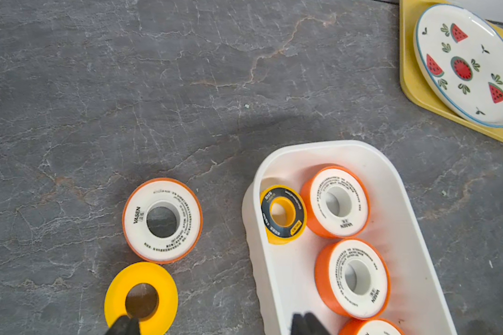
Answer right or left: where is the orange-and-white spool at (334, 192) relative to the yellow spool at (141, 273) in the photo? Right.
Moving 30 cm along the pointing direction, do the gripper's fingertips overshoot the yellow spool at (141, 273)? Yes or no? Yes.
Up or down in the image: which way must the yellow spool at (141, 273) move to reach the orange-and-white spool at (334, 192)? Up.
